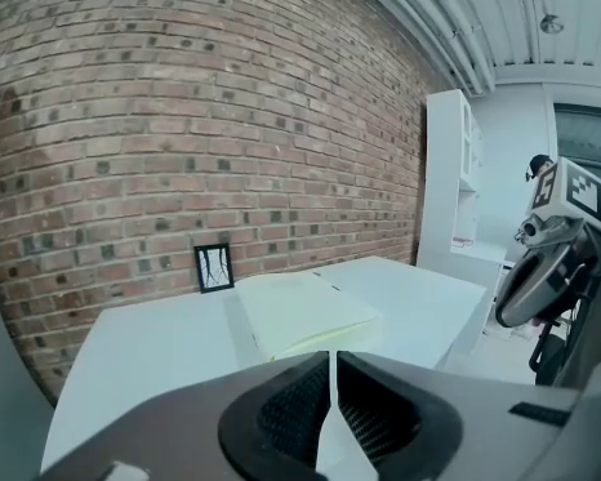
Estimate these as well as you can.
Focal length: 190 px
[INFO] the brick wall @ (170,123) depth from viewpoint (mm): 504
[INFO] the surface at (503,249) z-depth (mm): 1207
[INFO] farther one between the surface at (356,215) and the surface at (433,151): surface at (433,151)
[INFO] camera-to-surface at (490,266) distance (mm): 877
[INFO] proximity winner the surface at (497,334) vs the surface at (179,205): surface at (179,205)
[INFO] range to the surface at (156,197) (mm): 524
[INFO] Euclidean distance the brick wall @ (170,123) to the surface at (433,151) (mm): 1505
